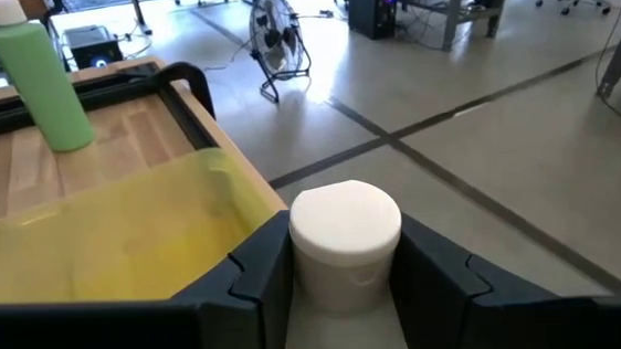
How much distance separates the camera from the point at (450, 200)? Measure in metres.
1.5 m
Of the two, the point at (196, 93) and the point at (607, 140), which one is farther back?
the point at (607, 140)
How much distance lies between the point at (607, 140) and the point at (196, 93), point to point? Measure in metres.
2.1 m
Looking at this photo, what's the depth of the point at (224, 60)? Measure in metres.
2.8 m
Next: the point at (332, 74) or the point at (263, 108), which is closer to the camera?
the point at (263, 108)
